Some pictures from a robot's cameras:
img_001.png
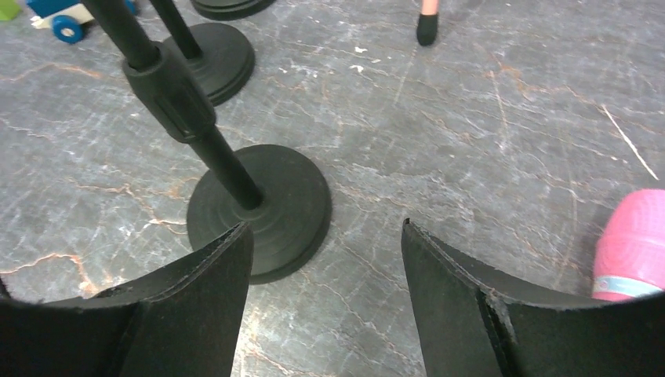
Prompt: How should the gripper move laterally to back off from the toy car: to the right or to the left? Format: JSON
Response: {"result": "right"}

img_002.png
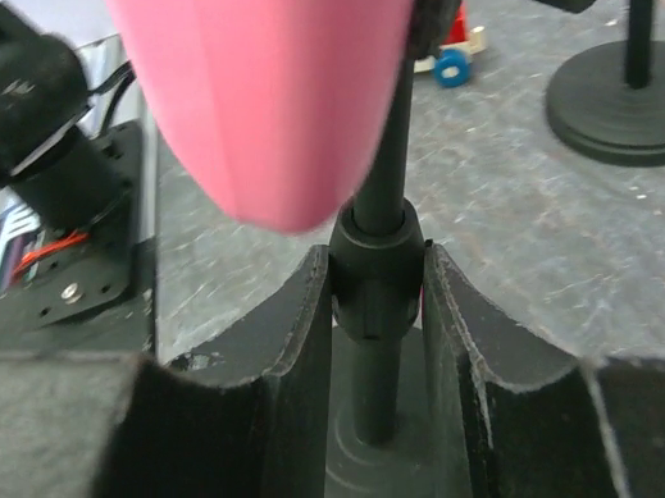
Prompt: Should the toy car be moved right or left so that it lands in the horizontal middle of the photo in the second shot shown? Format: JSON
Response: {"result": "left"}

